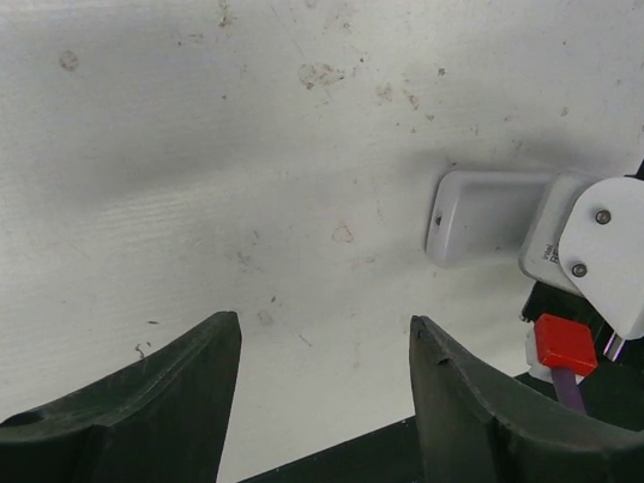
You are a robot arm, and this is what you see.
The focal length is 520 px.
Query: When you look at this photo, can you tell me which of the two, point (305, 0) or point (16, 432), is positioned farther away from the camera that took it?
Result: point (305, 0)
Query: the depth at point (431, 215) (centimeters)? No need to be exact. Digits only.
Result: 29
Query: Along the viewing direction, how far away is point (94, 177) (centimeters)? No need to be exact. Digits only.
Result: 21
Query: Is point (304, 384) at a shallower depth than point (91, 247)? (yes/no)
Result: No
Query: Estimate how far from the lens point (188, 174) is. Measure in centimeters. No need to be exact. Digits only.
Result: 23
Query: Kindly provide the distance between point (431, 215) and point (304, 384). Measure in centimeters. No need to be exact. Digits only.
Result: 12
